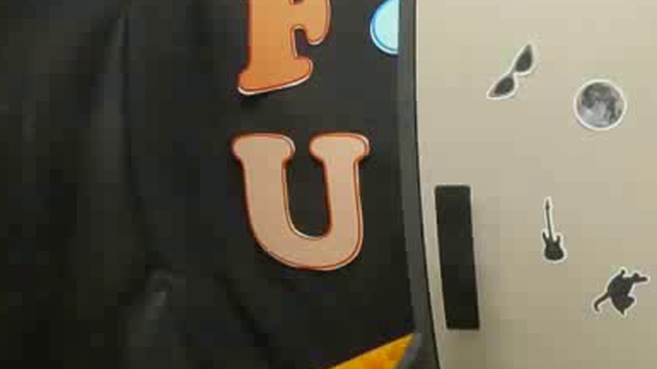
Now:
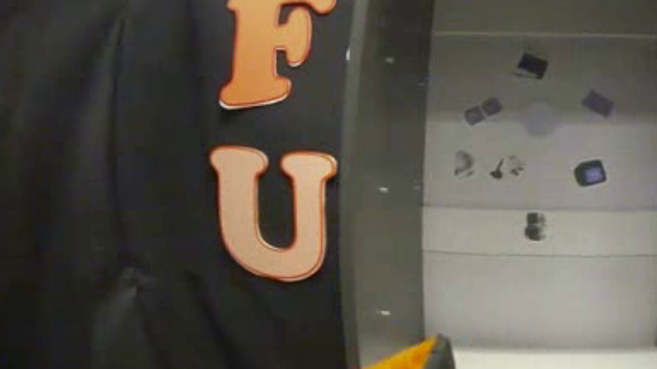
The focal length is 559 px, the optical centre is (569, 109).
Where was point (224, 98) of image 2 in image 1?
[242, 83]
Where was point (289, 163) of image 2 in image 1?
[318, 146]
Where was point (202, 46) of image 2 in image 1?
[213, 32]
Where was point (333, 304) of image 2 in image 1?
[375, 293]
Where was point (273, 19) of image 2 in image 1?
out of view
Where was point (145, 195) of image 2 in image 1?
[167, 191]
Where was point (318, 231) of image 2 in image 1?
[354, 216]
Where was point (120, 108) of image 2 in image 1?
[133, 102]
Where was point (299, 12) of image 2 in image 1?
out of view
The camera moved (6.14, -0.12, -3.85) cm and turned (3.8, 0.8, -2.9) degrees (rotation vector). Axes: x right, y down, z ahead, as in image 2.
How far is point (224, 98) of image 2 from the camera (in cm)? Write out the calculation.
Match in image 1: (242, 83)
Lens distortion: too large to triangulate
Depth ≈ 98.9 cm
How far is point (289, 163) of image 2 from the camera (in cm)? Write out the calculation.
Match in image 1: (318, 146)
Lens distortion: too large to triangulate
Depth ≈ 95.8 cm
